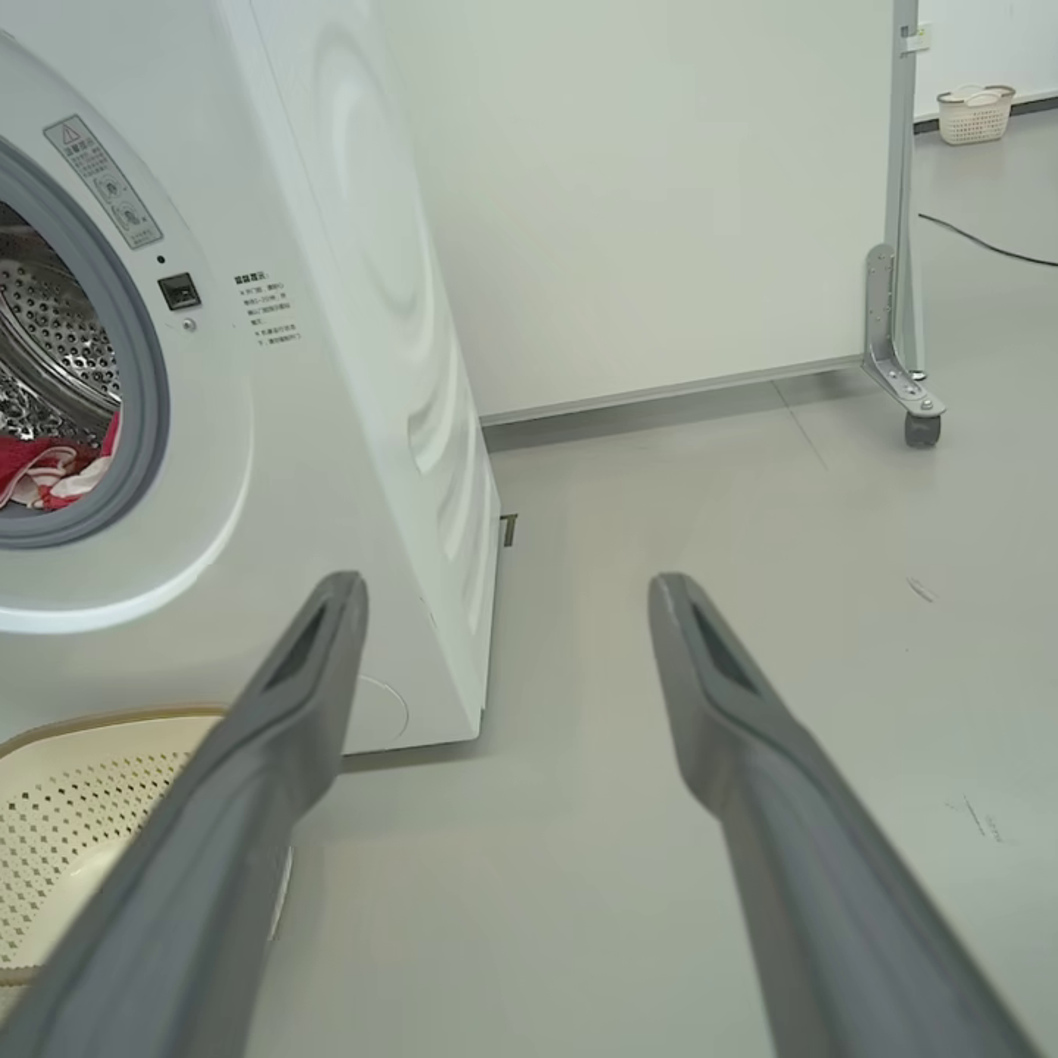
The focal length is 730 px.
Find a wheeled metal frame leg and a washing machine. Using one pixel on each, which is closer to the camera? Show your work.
Wheeled metal frame leg: pixel (886, 369), depth ≈ 99.1 cm
Washing machine: pixel (44, 210), depth ≈ 41.5 cm
Comparison: 41.5 < 99.1
Answer: washing machine
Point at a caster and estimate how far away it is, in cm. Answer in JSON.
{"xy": [920, 428], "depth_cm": 90.5}
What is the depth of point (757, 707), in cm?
8.1
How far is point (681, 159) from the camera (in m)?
0.884
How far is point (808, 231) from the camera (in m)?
0.922
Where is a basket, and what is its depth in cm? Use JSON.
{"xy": [972, 122], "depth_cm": 215.8}
